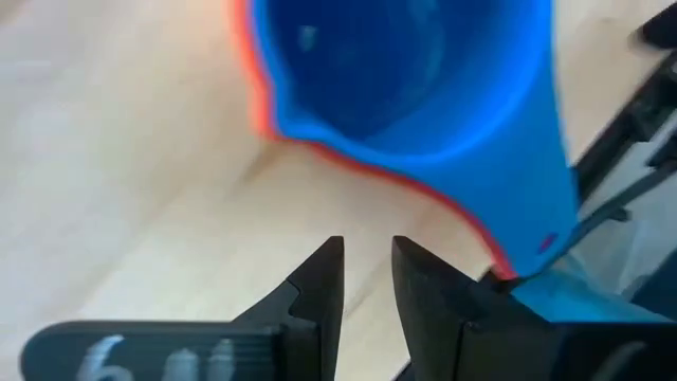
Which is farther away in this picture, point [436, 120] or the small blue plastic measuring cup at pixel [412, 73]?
Looks like the small blue plastic measuring cup at pixel [412, 73].
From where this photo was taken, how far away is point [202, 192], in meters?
Maybe 0.134 m.
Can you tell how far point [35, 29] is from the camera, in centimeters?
The camera is 11.1 cm from point [35, 29].
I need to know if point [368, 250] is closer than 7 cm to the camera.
no
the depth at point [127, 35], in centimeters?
Point [127, 35] sits about 11.7 cm away.
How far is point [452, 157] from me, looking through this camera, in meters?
That's 0.090 m.
